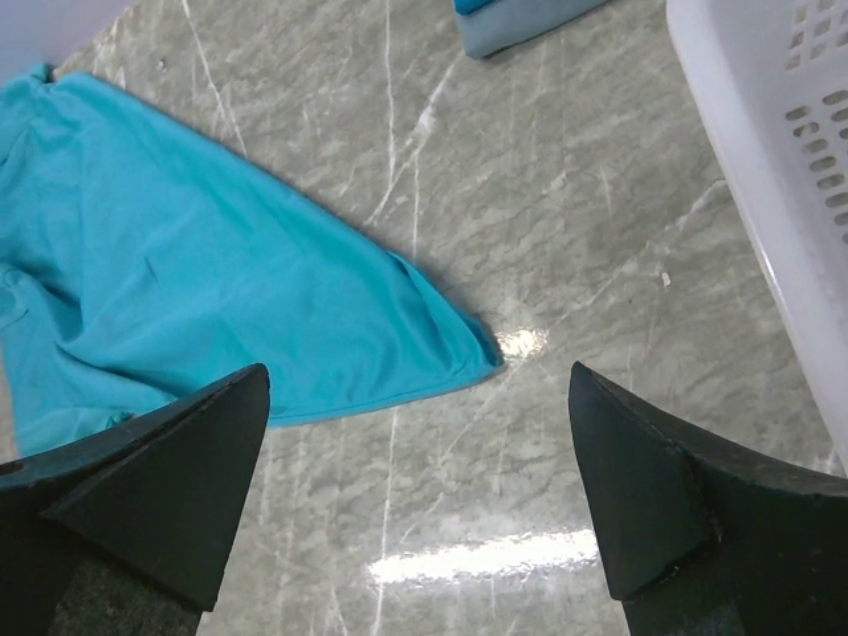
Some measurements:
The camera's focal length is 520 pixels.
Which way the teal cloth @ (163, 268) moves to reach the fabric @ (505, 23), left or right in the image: right.
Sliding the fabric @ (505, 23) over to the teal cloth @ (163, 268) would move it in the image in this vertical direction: down.
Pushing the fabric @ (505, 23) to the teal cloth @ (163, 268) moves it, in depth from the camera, farther
